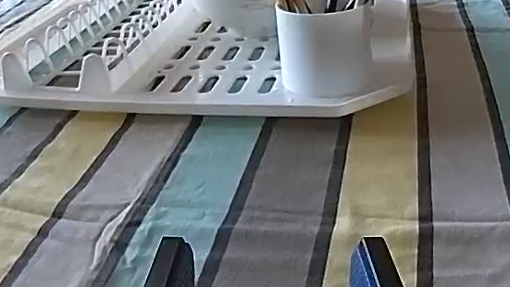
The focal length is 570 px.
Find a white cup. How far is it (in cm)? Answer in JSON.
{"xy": [325, 48], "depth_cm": 37.9}
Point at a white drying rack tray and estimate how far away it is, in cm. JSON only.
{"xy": [119, 65], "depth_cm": 44.4}
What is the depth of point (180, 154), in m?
0.36
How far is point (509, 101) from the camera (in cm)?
39.4
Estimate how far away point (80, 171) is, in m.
0.35
